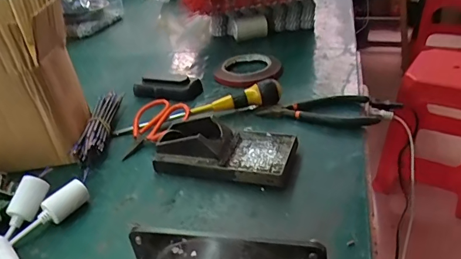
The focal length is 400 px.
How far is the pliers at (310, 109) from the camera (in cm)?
52.8
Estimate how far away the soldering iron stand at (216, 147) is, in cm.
47.2
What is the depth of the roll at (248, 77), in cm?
66.0
